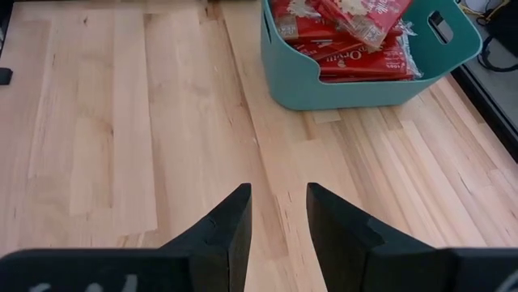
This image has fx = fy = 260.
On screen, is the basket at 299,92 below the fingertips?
No.
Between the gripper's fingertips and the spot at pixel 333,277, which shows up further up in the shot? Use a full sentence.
In the shot, the gripper's fingertips appear further up.
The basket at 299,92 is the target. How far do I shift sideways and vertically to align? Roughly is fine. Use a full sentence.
Depth aside, aligning with the basket needs a move of 0.04 m to the right and 0.00 m up.
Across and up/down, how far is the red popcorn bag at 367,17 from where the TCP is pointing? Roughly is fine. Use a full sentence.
Relative to where the gripper currently aims, the red popcorn bag at 367,17 lies 0.12 m to the right and 0.09 m up.
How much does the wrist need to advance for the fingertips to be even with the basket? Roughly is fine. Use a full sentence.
The forward offset of the basket from the gripper's fingertips along the tool axis is 0.25 m.
